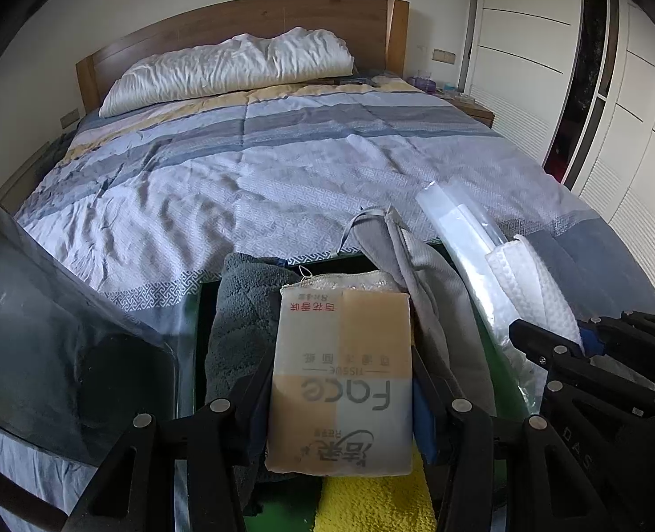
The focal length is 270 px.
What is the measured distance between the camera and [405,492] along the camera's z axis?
0.098 m

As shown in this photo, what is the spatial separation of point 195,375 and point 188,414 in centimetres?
3.7

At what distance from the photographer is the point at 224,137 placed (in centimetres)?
52.4

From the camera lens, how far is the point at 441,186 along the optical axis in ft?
0.808

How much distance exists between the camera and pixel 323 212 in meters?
0.307

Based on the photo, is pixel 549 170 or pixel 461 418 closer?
pixel 461 418

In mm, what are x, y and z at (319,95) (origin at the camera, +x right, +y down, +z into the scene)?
(-30, -541, 755)

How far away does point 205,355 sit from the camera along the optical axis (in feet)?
0.578

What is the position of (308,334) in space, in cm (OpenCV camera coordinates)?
(-0.7, 2.5, 9.8)

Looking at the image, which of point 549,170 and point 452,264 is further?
point 549,170

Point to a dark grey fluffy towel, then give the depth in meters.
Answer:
(239, 321), 0.157 meters

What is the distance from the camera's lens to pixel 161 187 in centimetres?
37.7

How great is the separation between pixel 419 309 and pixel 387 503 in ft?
0.386

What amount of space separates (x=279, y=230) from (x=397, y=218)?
130mm

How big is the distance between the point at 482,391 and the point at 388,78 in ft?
4.027

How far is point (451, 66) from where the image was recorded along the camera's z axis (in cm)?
128.1

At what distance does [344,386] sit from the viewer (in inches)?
3.45

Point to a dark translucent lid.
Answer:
(47,317)

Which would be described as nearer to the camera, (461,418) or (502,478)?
(461,418)
